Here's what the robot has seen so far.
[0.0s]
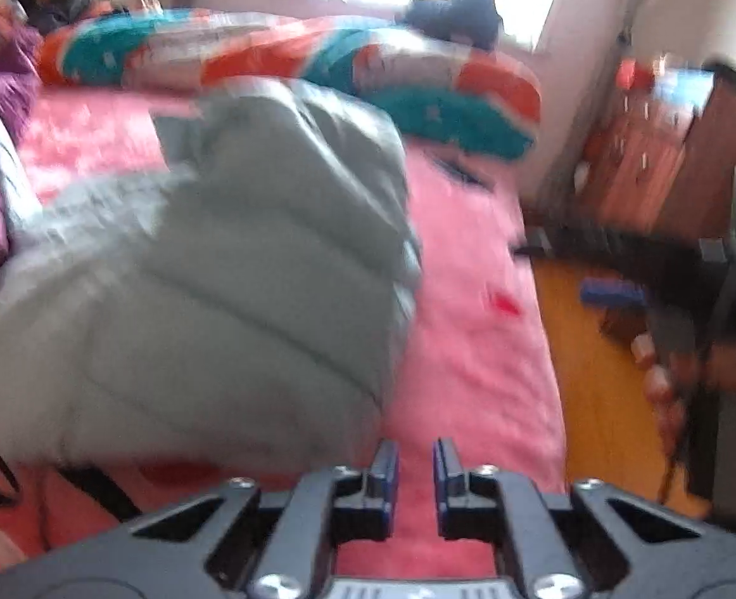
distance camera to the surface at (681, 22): 1.64 metres.
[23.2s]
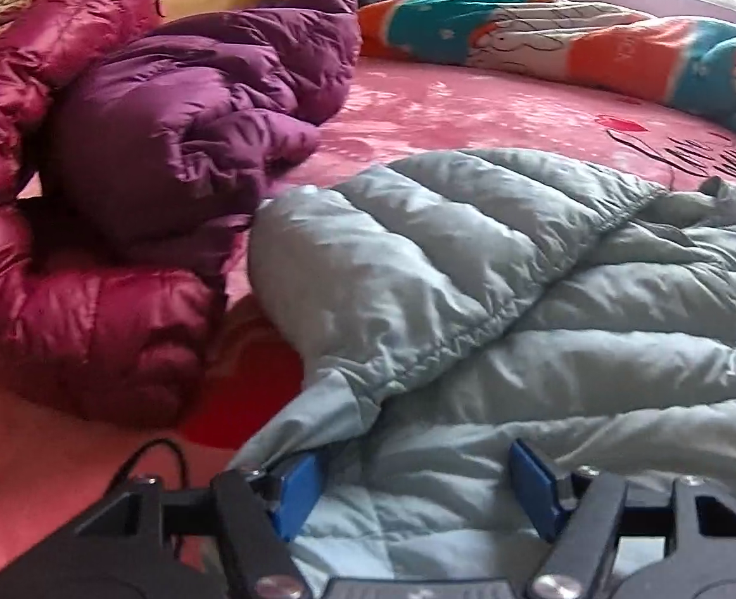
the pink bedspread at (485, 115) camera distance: 0.55 metres.
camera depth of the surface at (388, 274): 0.16 metres.
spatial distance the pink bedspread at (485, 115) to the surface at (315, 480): 0.53 metres.
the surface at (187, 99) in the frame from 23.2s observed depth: 0.23 metres.
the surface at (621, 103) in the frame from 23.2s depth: 0.68 metres.
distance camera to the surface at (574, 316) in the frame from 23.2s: 0.18 metres.
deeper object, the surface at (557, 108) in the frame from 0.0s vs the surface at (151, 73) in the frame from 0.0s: The surface at (557, 108) in the frame from 0.0s.
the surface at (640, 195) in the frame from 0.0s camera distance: 1.39 metres.
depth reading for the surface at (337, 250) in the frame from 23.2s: 0.18 metres.
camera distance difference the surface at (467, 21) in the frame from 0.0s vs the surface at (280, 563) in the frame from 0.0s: 0.99 metres.
